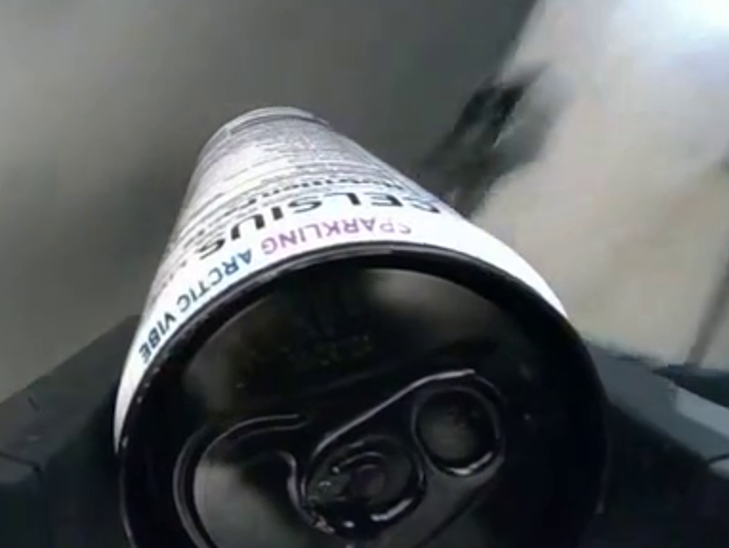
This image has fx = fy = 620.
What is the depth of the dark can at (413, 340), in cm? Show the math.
Physical span ~ 5.1 cm
Edge pixels: (134, 340), (581, 340)
Span in the image = 581 - 134 = 447 px
Depth = focal length * physical span / span in the image = 620 * 5.1 / 447 = 7.1 cm
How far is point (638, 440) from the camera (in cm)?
6.9
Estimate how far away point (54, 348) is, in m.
0.268
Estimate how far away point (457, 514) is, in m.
0.073
